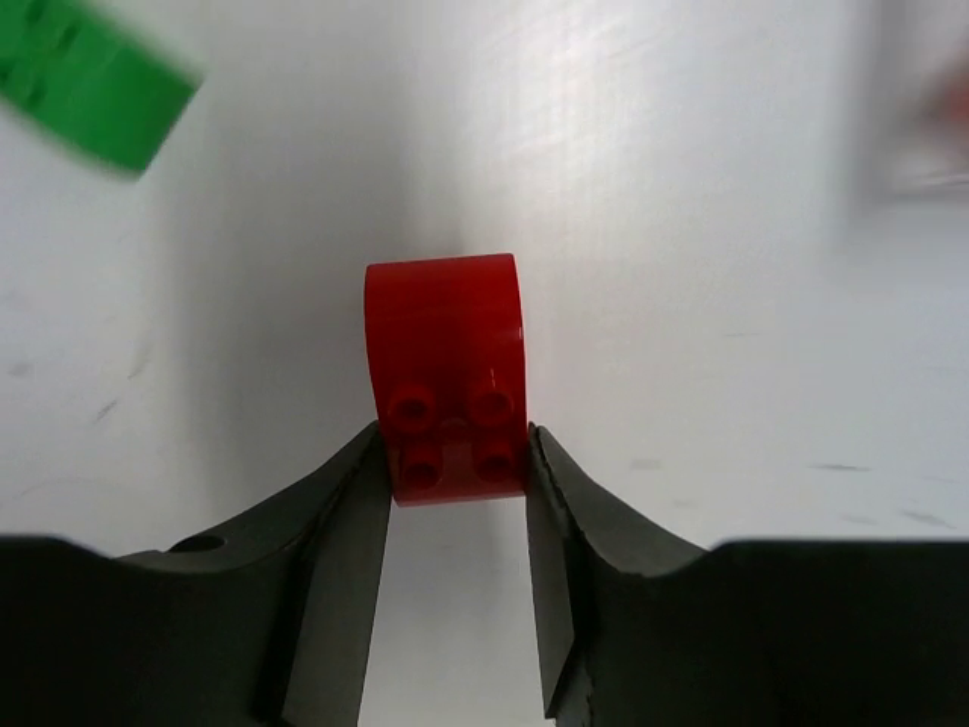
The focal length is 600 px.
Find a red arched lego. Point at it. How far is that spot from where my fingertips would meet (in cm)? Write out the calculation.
Where the fingertips would meet: pixel (459, 438), depth ≈ 14.9 cm
Red arched lego: pixel (445, 344), depth ≈ 11.9 cm
Forward = object depth - fingertip depth = 11.9 - 14.9 = -3.0 cm
Right of the fingertips ≈ -0.2 cm
Down from the fingertips ≈ -2.2 cm
Total distance = sqrt(forward^2 + right^2 + down^2) = sqrt((-3.0)^2 + (-0.2)^2 + (-2.2)^2) = 3.7 cm
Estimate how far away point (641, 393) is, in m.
0.182
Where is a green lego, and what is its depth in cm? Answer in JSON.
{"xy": [76, 74], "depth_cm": 12.8}
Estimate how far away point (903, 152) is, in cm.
16.0
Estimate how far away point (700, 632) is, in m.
0.040
